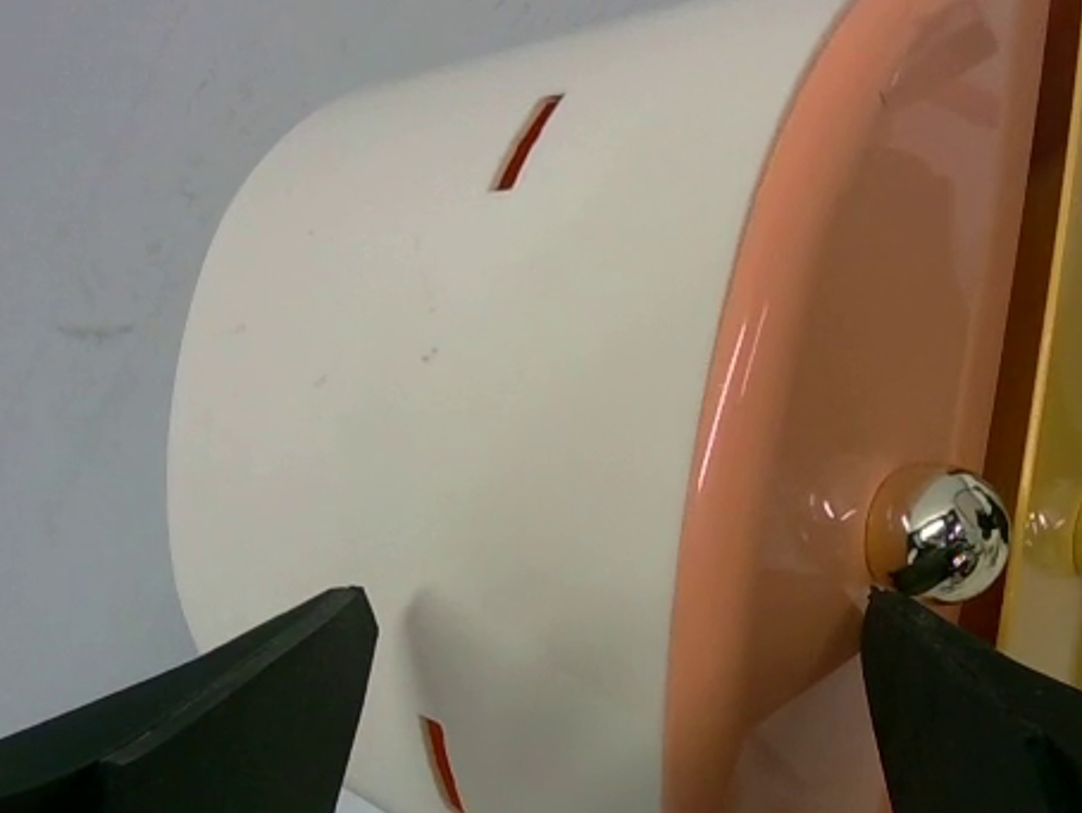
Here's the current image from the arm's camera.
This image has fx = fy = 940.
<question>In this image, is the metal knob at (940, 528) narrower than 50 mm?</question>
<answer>yes</answer>
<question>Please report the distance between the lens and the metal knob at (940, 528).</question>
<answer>143 mm</answer>
